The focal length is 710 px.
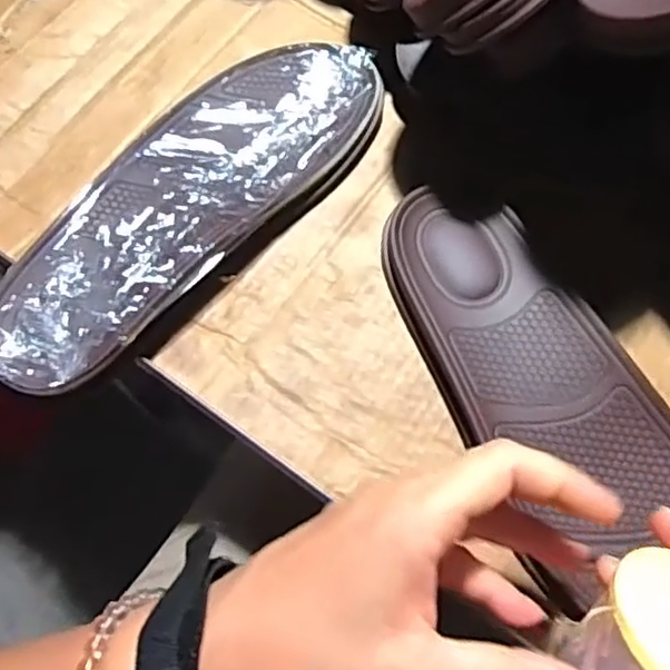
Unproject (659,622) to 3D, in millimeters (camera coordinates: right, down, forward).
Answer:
(102, 90, 231)

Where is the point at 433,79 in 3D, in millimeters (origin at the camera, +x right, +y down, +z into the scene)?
(57, -148, 404)

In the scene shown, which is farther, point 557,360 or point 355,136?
point 355,136

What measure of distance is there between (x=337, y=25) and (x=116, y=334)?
0.863ft

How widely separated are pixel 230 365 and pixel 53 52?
24.0 cm

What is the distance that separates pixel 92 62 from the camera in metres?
0.450

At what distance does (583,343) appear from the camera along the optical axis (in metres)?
0.375

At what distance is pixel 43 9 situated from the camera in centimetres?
44.9

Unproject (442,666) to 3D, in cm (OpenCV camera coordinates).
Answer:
(3.4, 10.4, 23.1)

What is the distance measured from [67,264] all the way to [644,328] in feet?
1.038

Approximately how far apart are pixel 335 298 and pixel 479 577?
0.171m

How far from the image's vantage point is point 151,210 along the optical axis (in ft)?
1.264

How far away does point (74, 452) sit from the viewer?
49.21 inches

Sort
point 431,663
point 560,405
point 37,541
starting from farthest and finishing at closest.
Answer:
point 37,541
point 560,405
point 431,663

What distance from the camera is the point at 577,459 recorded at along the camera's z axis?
36.5 cm

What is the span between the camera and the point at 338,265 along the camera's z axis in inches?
16.08

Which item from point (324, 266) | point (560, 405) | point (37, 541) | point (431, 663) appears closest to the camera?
point (431, 663)

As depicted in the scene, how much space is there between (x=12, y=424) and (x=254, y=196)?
896 mm

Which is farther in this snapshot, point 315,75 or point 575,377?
point 315,75

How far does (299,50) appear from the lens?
0.439m

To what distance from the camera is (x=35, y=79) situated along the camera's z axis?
440 mm

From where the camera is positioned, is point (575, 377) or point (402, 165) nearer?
point (575, 377)
